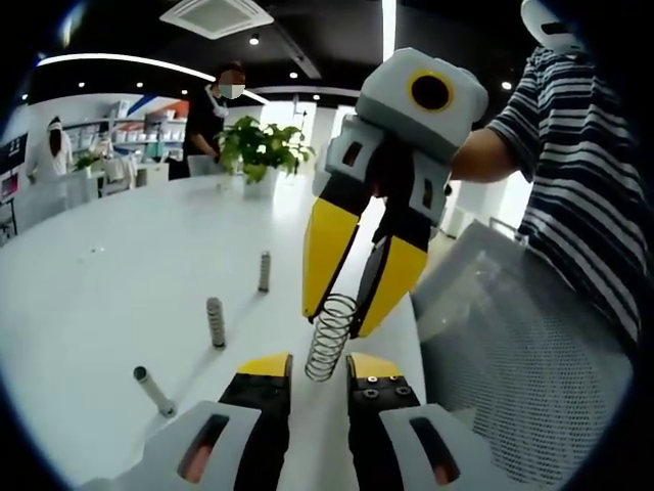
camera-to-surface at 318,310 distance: 3.2 inches
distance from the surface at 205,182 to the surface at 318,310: 46.6 inches
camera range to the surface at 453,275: 11.6 inches
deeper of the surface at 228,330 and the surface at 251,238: the surface at 251,238
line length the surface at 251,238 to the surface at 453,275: 15.3 inches
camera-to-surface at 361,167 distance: 4.3 inches
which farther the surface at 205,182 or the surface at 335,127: the surface at 335,127
